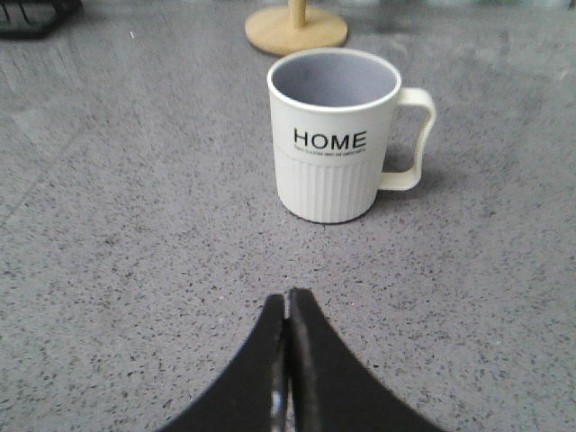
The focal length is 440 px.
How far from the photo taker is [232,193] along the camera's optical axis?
0.338 meters

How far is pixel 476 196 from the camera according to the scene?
0.333 metres

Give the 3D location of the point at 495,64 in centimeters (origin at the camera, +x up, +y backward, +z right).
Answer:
(15.5, -48.9, 23.0)

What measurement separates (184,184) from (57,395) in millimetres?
168

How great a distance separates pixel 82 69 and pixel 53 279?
0.297m

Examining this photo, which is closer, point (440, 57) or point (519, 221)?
point (519, 221)

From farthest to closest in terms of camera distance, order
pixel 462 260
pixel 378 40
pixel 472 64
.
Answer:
pixel 378 40 > pixel 472 64 > pixel 462 260

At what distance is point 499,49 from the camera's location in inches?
20.38

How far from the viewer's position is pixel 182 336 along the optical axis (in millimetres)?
251

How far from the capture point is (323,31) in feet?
1.749

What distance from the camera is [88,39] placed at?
550 mm

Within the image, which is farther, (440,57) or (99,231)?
(440,57)

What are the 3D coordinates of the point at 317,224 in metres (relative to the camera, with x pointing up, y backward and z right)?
(-0.013, -0.315, 0.023)

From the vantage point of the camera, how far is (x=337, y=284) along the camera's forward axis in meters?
0.276

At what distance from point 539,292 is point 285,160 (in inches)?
6.89

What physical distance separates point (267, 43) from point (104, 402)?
0.408 m

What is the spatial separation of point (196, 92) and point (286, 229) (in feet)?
0.700

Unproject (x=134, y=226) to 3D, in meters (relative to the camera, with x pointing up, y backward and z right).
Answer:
(-0.014, -0.314, -0.106)

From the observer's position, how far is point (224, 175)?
354 mm

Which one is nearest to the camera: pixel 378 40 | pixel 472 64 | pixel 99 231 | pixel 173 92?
pixel 99 231

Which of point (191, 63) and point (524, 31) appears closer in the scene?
point (191, 63)

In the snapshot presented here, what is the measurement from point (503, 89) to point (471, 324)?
0.955ft

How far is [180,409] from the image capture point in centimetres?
22.2
